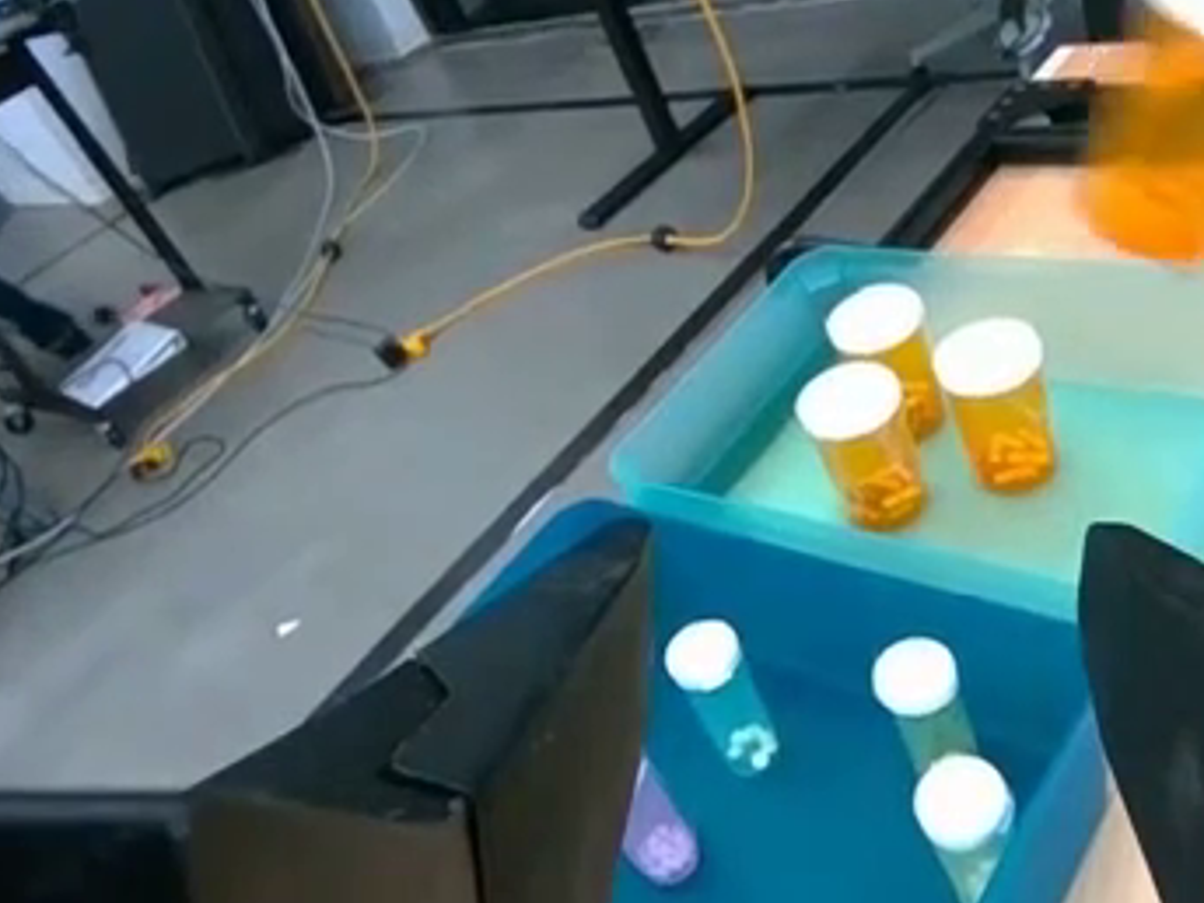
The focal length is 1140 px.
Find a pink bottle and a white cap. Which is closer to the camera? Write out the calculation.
Pink bottle: at (663, 841), depth ≈ 40.1 cm
White cap: at (967, 806), depth ≈ 32.8 cm
Comparison: 32.8 < 40.1
Closer: white cap
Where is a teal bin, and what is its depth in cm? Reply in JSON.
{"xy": [1167, 334], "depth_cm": 51.0}
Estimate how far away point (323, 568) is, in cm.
227.5
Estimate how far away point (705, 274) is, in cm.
271.1
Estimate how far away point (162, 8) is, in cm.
439.5
